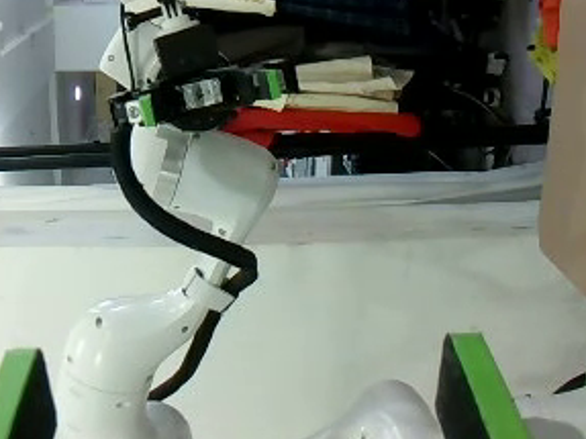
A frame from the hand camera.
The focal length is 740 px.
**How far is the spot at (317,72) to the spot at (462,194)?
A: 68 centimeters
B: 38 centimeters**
A: 68 centimeters

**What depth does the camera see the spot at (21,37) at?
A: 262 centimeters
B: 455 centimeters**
B: 455 centimeters

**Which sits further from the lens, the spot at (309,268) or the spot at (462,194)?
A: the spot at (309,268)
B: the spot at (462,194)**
B: the spot at (462,194)

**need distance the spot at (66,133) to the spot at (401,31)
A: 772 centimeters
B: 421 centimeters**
B: 421 centimeters

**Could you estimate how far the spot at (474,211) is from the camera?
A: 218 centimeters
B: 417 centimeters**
A: 218 centimeters

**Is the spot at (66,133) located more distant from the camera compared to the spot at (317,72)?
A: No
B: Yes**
B: Yes

